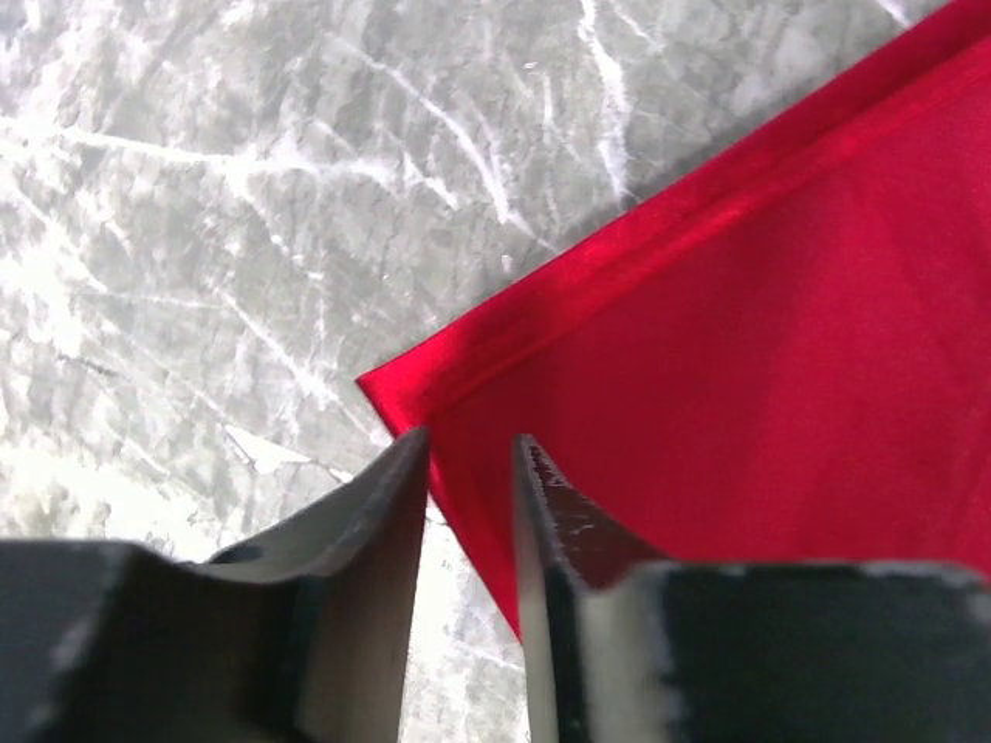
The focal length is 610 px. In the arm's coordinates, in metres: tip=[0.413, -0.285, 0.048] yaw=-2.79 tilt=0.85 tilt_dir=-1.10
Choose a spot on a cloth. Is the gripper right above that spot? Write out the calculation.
Cloth: pixel (751, 367)
Where the gripper would land: (486, 432)
Gap right in the image ≈ 0.073 m
Gap up in the image ≈ 0.020 m
Image right, in the arm's axes = (cos(yaw), sin(yaw)) = (cos(-2.79), sin(-2.79)) = (-0.939, -0.344)
Image up, in the arm's axes = (-sin(yaw), cos(yaw)) = (0.344, -0.939)
Move = gap right * image right + gap up * image up = 0.073 * (-0.939, -0.344) + 0.020 * (0.344, -0.939) = (-0.062, -0.044) m
New position = tip + move = (0.413, -0.285) + (-0.062, -0.044) = (0.351, -0.329) m
Length of the move = sqrt((-0.062)^2 + (-0.044)^2) = 0.076 m
Lined up (within 0.02 m)? 0.076 >= 0.02, so no
